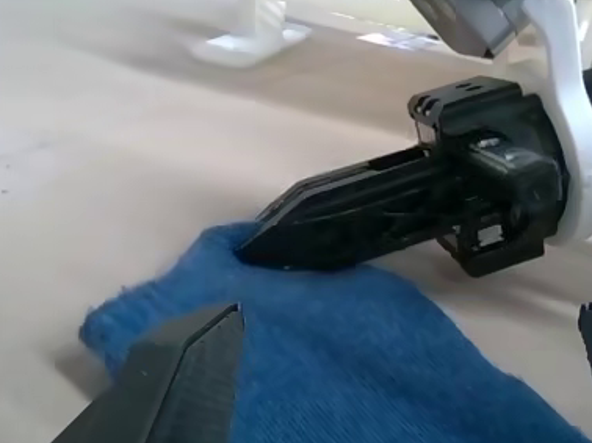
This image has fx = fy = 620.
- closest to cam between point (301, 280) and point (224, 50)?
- Point (301, 280) is nearer.
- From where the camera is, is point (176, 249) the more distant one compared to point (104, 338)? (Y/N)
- Y.
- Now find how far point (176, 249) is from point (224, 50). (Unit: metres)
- They're about 0.253 m apart.
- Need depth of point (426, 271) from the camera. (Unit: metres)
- Roughly 0.215 m from the viewpoint.
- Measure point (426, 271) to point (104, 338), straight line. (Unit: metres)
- I'd say 0.113 m.
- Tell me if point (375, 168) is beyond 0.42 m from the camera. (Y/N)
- N.
